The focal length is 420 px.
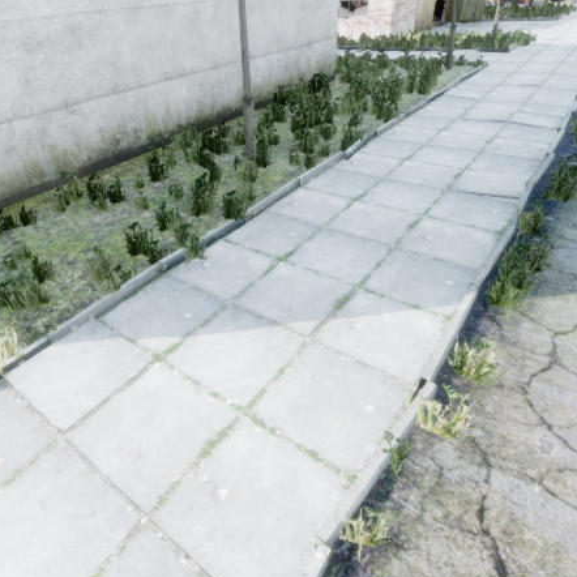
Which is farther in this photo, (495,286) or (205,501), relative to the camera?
(495,286)

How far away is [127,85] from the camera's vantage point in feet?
25.0

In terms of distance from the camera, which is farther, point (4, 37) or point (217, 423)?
point (4, 37)

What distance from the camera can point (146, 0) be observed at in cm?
737

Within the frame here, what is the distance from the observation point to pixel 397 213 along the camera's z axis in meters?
6.06

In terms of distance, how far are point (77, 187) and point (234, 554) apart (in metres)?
6.07

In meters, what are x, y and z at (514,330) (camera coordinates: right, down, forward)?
(2.06, 0.38, 4.12)

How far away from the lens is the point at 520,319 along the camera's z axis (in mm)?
4254

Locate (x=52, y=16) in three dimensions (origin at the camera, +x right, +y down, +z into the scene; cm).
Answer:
(-377, -435, 611)

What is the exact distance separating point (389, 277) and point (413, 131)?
563cm

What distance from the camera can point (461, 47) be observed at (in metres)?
17.6

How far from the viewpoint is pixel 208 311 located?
433 centimetres

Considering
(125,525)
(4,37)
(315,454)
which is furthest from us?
(4,37)

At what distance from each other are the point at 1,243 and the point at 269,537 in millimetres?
5354

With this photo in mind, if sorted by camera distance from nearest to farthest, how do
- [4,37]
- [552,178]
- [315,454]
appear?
[315,454] → [4,37] → [552,178]

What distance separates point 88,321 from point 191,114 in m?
6.71

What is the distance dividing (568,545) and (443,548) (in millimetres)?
713

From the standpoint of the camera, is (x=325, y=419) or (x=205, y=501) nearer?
(x=205, y=501)

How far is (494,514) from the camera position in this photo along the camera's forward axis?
110 inches

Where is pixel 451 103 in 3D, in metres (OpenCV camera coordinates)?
(4.06, -4.71, 10.90)

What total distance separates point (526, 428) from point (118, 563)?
9.56 ft

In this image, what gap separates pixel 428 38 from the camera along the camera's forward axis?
19100 millimetres

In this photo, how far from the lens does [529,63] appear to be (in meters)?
14.9
